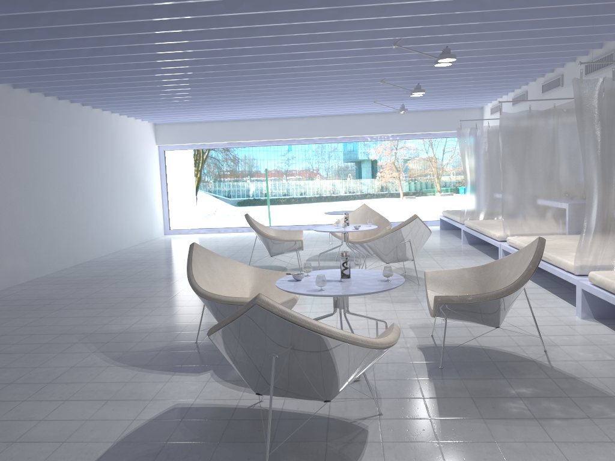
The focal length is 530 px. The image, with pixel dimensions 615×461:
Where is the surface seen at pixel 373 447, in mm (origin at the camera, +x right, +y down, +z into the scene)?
(291, 962, 2361)

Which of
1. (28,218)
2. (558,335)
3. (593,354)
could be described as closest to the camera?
(593,354)

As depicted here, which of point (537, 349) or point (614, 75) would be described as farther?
point (614, 75)

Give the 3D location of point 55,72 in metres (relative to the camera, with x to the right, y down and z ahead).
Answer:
(-2.82, -1.77, 5.97)

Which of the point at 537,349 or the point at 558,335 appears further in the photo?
the point at 558,335

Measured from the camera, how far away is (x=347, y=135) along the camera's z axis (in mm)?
11330

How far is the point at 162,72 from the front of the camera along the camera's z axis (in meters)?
6.23

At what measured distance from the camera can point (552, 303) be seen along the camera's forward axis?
185 inches

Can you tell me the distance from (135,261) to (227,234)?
11.6ft

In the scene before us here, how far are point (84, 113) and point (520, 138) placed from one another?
6.54 meters

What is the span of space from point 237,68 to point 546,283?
4.13 metres

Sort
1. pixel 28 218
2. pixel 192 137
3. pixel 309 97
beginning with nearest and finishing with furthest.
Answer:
pixel 28 218 → pixel 309 97 → pixel 192 137

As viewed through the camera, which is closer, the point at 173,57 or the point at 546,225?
the point at 173,57

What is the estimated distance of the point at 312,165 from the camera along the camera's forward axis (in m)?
13.2

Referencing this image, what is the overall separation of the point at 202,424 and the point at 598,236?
3.28 metres

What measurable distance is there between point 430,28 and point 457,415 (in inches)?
143

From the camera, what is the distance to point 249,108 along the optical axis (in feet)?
31.7

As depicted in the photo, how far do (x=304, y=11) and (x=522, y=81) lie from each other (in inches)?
190

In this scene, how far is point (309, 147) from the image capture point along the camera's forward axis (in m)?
13.2

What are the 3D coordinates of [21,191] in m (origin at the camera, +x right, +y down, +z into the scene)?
(-3.67, -0.50, 6.85)

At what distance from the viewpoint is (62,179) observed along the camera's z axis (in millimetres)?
7812

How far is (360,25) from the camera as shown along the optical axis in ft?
15.3

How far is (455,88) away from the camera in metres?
8.34
